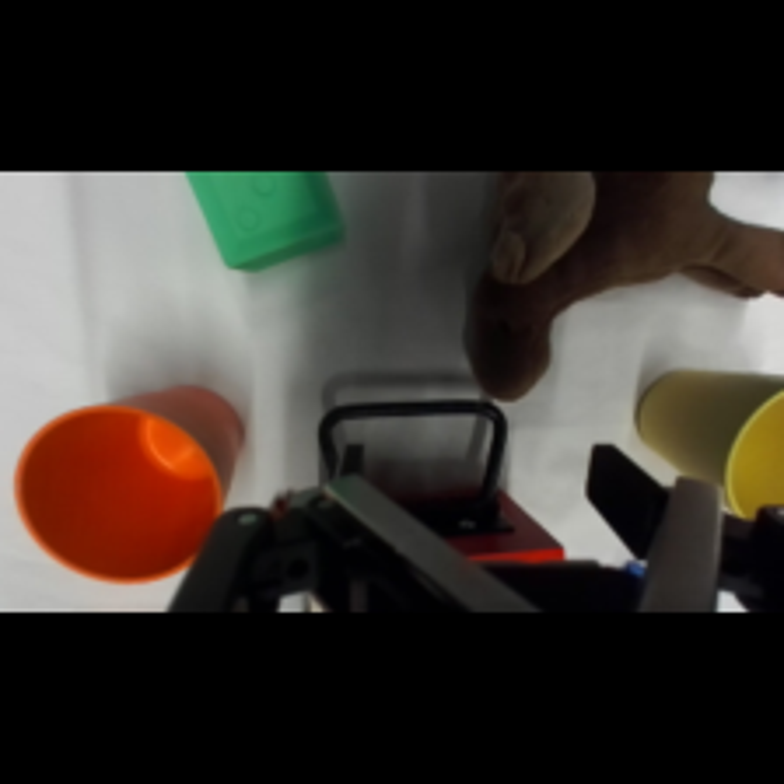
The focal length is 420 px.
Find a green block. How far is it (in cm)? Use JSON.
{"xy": [267, 215], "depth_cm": 18.5}
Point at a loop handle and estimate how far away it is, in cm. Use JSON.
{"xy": [414, 446], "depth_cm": 26.8}
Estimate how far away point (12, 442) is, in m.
0.25
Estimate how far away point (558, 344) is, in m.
0.26
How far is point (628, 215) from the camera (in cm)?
20.0
